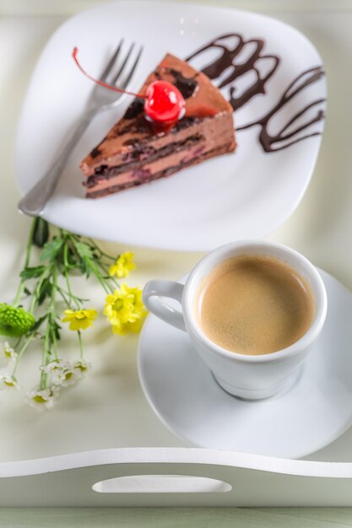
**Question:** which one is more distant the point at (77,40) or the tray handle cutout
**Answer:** Farther: the point at (77,40)

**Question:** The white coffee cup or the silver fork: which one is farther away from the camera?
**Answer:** It's the silver fork.

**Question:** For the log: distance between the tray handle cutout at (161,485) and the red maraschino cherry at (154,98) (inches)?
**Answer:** approx 9.2in

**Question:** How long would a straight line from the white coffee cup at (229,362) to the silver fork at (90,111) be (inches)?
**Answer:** It comes to 8.9in.

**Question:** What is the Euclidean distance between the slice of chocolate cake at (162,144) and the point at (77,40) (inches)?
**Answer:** That's roughly 3.5in.

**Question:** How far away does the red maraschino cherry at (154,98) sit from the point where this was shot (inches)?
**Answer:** Its depth is about 26.1in.

